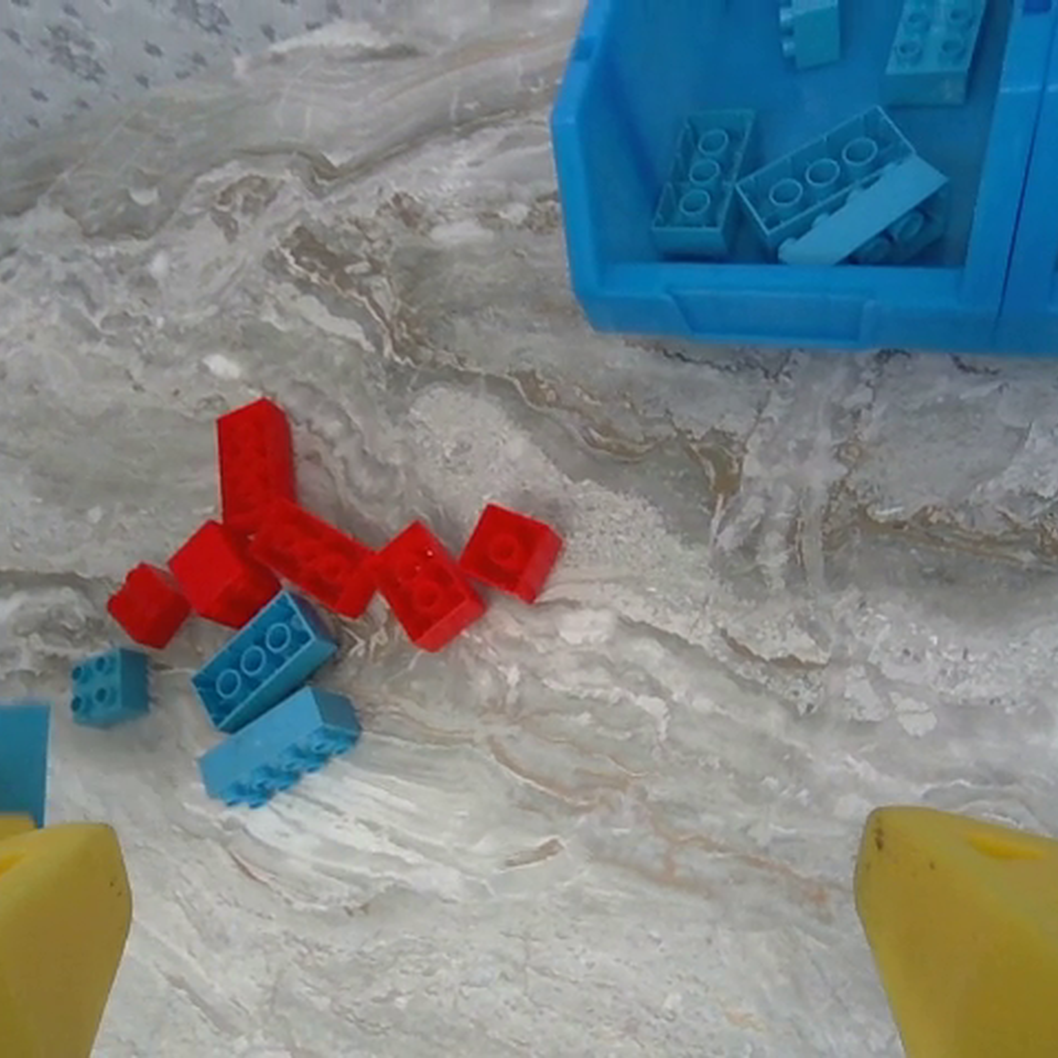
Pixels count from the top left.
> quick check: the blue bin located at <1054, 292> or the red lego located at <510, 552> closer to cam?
Closer: the blue bin
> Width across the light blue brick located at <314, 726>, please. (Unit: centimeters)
Probably around 3.2 cm.
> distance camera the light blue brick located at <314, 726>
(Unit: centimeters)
Approximately 35.7 cm.
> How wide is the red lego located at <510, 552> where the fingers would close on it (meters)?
Looks like 0.036 m.
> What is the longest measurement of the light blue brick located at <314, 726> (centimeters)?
Best guess, 6.9 cm.
